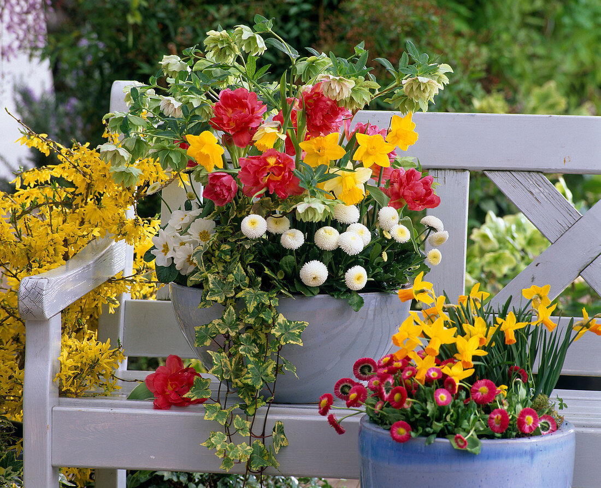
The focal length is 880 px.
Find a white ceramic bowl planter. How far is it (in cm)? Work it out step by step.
Location: (318, 339)
Endpoints: (182, 330), (390, 341)
Apparent size = √((390 - 182)² + (341 - 330)²) = 208 px
True size ≈ 33.8 cm
Depth = focal length × true size / apparent size = 880 × 33.8 / 208 = 143.0 cm
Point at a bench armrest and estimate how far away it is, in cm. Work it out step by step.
Location: (70, 279)
Endpoints: (18, 312), (127, 246)
Apparent size = √((127 - 18)² + (312 - 246)²) = 127 px
True size ≈ 21.7 cm
Depth = focal length × true size / apparent size = 880 × 21.7 / 127 = 150.4 cm
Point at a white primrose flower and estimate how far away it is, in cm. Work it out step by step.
Location: (164, 247)
Endpoints: (160, 265), (168, 232)
Apparent size = √((168 - 160)² + (265 - 232)²) = 34 px
True size ≈ 5.7 cm
Depth = focal length × true size / apparent size = 880 × 5.7 / 34 = 147.5 cm
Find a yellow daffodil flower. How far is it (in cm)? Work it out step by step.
Location: (322, 150)
Endpoints: (302, 158), (341, 146)
Apparent size = √((341 - 302)² + (158 - 146)²) = 41 px
True size ≈ 6.2 cm
Depth = focal length × true size / apparent size = 880 × 6.2 / 41 = 133.1 cm
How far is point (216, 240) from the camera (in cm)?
141.5
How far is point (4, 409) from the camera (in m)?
1.693
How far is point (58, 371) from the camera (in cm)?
149.3
